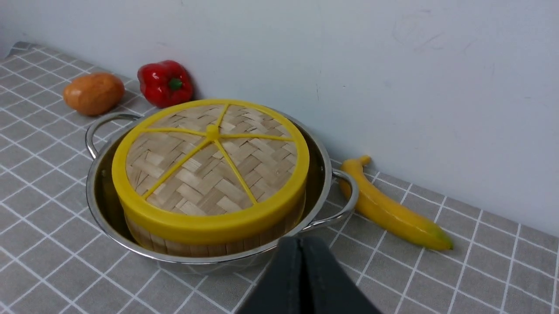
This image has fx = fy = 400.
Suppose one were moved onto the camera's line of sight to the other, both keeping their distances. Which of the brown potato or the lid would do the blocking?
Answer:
The lid
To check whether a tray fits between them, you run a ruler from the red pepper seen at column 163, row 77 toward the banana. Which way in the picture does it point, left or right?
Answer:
Right
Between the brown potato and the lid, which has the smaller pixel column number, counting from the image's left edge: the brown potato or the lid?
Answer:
The brown potato
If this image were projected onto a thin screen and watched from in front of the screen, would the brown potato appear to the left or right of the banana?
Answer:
Left
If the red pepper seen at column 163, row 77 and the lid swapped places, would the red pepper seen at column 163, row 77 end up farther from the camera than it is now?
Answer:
No
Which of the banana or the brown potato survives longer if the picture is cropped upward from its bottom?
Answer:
The brown potato
